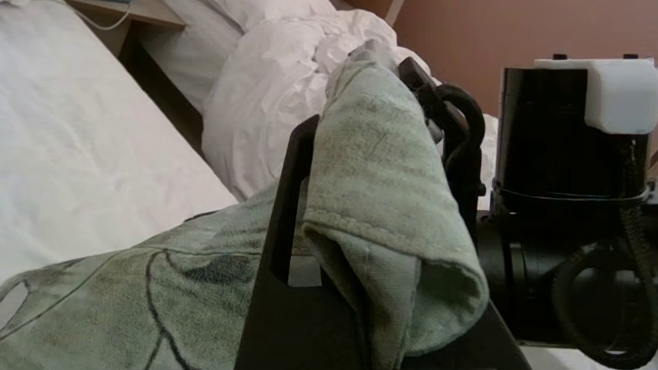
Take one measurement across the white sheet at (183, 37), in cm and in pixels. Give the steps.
True size ≈ 27.0 cm
Edges: (158, 66), (213, 6)
Size in pixels = √((213 - 158)² + (66 - 6)²) = 81 px
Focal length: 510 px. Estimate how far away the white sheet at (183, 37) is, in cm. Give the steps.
Depth = focal length · true size / size in pixels = 510 · 27.0 / 81 = 170.0 cm
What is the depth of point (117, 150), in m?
0.720
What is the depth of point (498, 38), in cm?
223.3
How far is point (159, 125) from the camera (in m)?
0.844
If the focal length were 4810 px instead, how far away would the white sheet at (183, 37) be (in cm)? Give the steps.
Depth = focal length · true size / size in pixels = 4810 · 27.0 / 81 = 1603.3 cm
